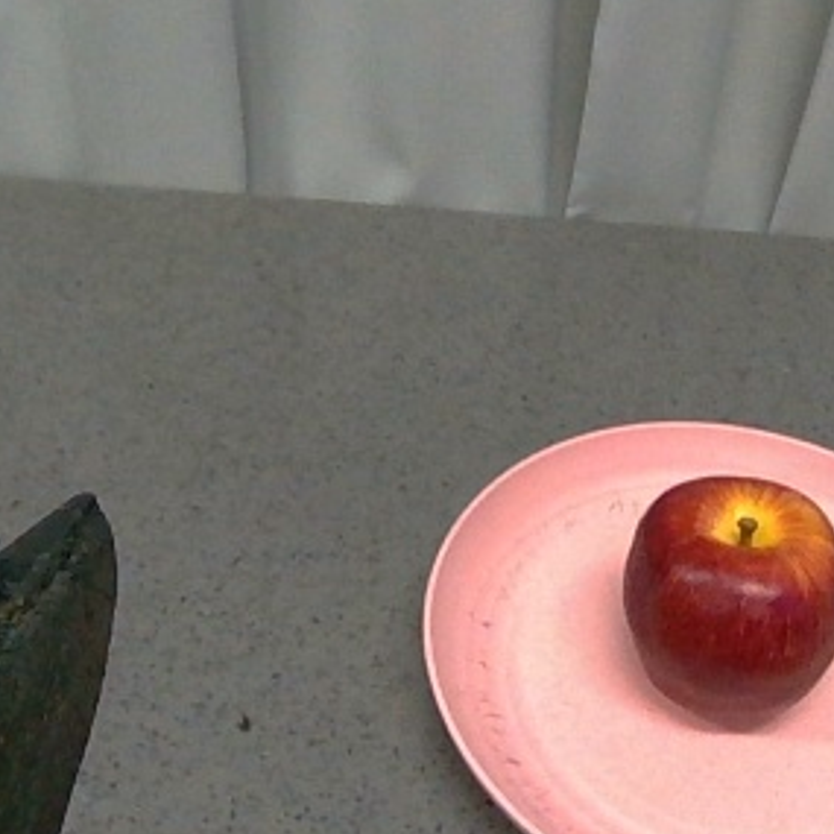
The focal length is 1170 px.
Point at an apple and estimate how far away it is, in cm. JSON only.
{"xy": [733, 563], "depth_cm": 38.4}
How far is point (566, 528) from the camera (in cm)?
48.3
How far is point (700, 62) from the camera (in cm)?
66.9
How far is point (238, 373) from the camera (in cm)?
58.2
